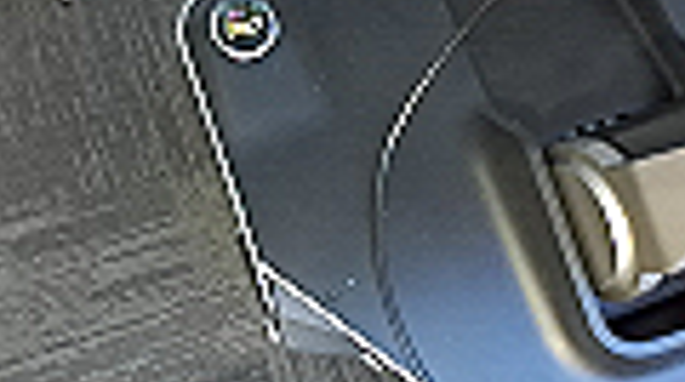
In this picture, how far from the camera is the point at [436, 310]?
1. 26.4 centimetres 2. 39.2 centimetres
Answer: 2
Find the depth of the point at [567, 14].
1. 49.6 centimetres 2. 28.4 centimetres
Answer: 1
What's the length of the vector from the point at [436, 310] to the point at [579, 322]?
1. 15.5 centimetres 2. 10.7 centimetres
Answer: 2
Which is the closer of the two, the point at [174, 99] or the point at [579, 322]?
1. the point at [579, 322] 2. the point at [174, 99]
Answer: 1
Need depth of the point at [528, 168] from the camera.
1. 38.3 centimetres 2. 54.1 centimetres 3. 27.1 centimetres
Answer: 1
